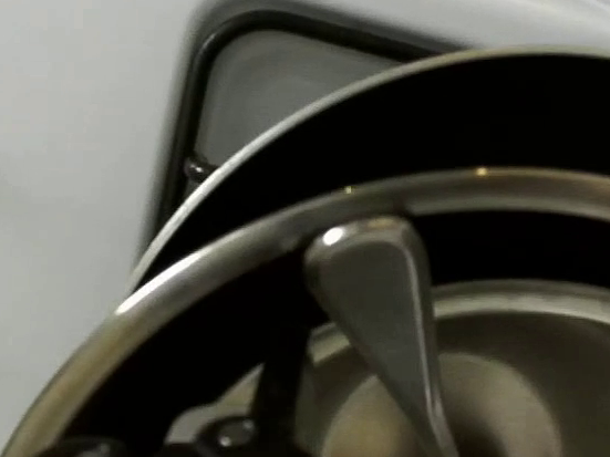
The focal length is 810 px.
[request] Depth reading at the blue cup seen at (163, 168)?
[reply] Blue cup not visible
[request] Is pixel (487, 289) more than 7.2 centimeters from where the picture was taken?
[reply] Yep
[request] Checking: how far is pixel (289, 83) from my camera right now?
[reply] Approximately 29.0 centimeters
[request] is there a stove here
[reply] Yep
